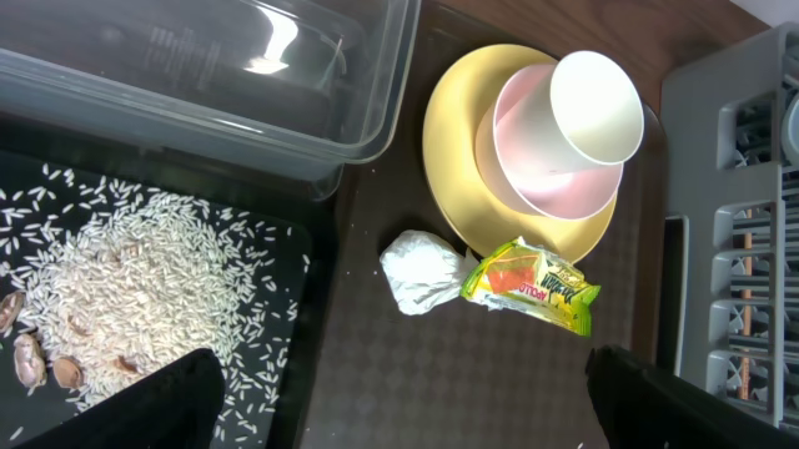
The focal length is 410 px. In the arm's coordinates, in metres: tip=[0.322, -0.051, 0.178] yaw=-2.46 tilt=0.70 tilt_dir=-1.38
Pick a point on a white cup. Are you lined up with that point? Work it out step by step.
White cup: at (569, 130)
Where the gripper would land if it went straight down: (296, 315)
Error right in the image ≈ 0.156 m
Error up in the image ≈ 0.119 m
Image right, in the arm's axes = (cos(yaw), sin(yaw)) = (cos(-2.46), sin(-2.46)) = (-0.777, -0.630)
Image up, in the arm's axes = (-sin(yaw), cos(yaw)) = (0.630, -0.777)
Move = error right × image right + error up × image up = 0.156 × (-0.777, -0.630) + 0.119 × (0.630, -0.777) = (-0.046, -0.191) m
Target = tip + move = (0.322, -0.051) + (-0.046, -0.191) = (0.276, -0.242) m
Length of the move = √((-0.046)² + (-0.191)²) = 0.196 m
Lined up (within 0.02 m)? 0.196 ≥ 0.02, so no
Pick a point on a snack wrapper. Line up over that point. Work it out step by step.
Snack wrapper: at (522, 280)
Where the gripper would land if it went straight down: (296, 315)
Error right in the image ≈ 0.151 m
Error up in the image ≈ 0.024 m
Image right, in the arm's axes = (cos(yaw), sin(yaw)) = (cos(-2.46), sin(-2.46)) = (-0.777, -0.630)
Image up, in the arm's axes = (-sin(yaw), cos(yaw)) = (0.630, -0.777)
Move = error right × image right + error up × image up = 0.151 × (-0.777, -0.630) + 0.024 × (0.630, -0.777) = (-0.102, -0.114) m
Target = tip + move = (0.322, -0.051) + (-0.102, -0.114) = (0.220, -0.165) m
Length of the move = √((-0.102)² + (-0.114)²) = 0.153 m
Lined up before moving (within 0.02 m)? 0.153 ≥ 0.02, so no
